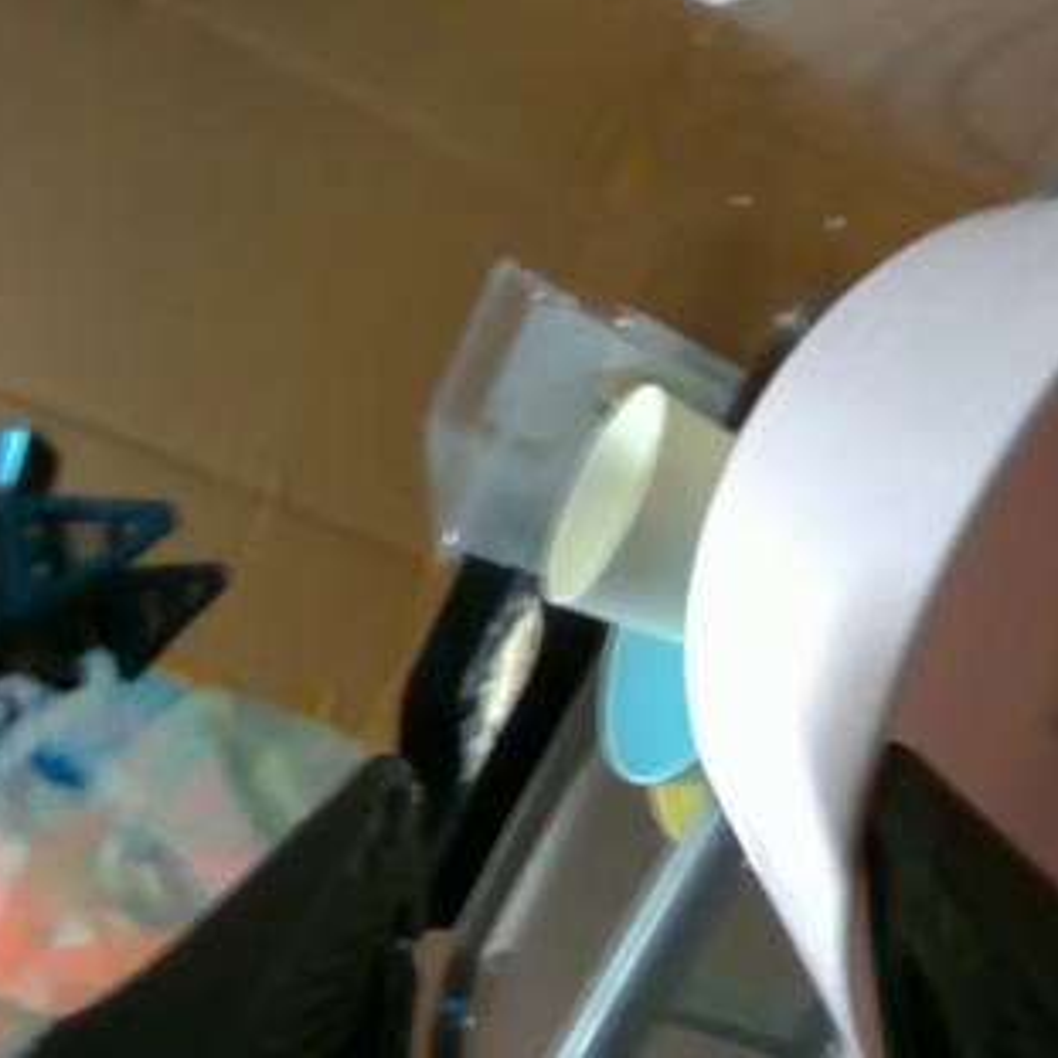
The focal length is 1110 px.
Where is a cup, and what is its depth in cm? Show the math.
Location: (654, 457)
Edge pixels: (607, 619), (665, 392)
Apparent span = √((665 - 607)² + (619 - 392)²) = 234 px
Real span ≈ 6.9 cm
Distance from the camera = focal length · real span / apparent span = 1110 · 6.9 / 234 = 32.7 cm
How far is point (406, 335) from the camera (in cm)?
105.7
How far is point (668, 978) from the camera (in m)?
0.189
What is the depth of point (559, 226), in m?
1.052
